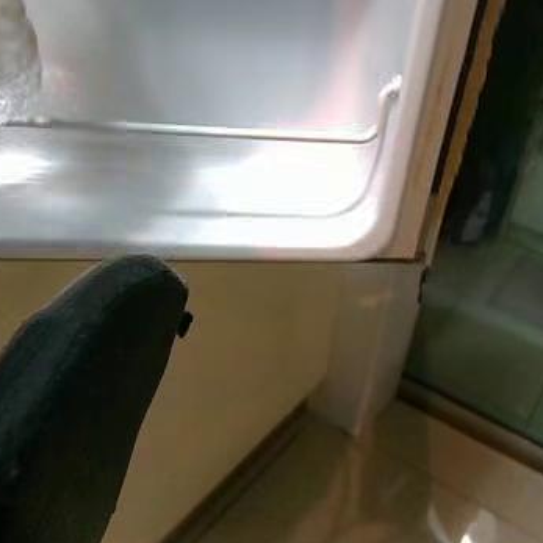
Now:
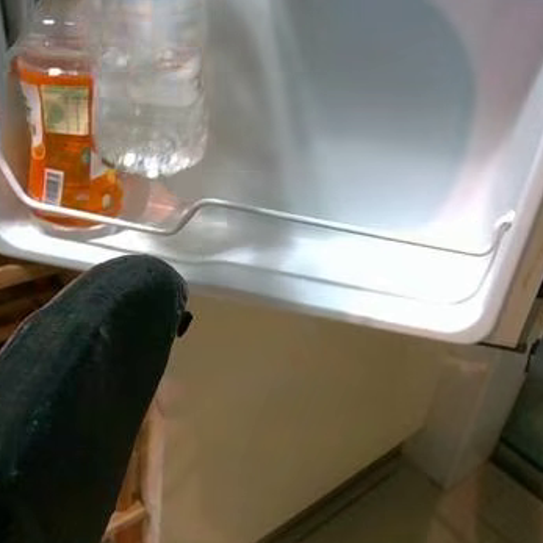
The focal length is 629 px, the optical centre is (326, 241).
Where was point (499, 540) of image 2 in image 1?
[416, 474]
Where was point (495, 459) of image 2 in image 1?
[401, 395]
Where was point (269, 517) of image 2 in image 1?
[174, 506]
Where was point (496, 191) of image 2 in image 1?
[372, 65]
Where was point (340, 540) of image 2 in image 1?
[255, 512]
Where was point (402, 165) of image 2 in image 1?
[253, 49]
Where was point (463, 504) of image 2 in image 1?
[376, 447]
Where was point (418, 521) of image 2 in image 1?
[333, 474]
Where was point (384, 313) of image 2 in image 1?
[257, 235]
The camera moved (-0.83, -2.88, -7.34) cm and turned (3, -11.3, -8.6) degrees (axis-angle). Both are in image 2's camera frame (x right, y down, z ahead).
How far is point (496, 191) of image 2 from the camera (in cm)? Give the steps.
Match in image 1: (372, 65)
Lens distortion: small
Without the rotation = (372, 65) rotated by (-3, 11.3, 8.6) degrees = (523, 112)
Disparity in y = 112 - 191 = -79 px
Pixels from centre = 112 - 241 = -129 px
Depth = (focal length × move down - pixels from centre × move ahead) / disparity = (629 × (-2.88) - (-129) × (-7.34)) / (-79) = (-1811.52 - 946.86) / (-79) = -2758.38 / (-79) = 34.9 cm
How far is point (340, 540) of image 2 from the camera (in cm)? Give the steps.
Match in image 1: (255, 512)
Lens distortion: small
Without the rotation = (255, 512) rotated by (-3, 11.3, 8.6) degrees = (336, 545)
Disparity in y = 545 - 540 = 5 px, too small to triangulate
Depth by eye ≈ 93.0 cm
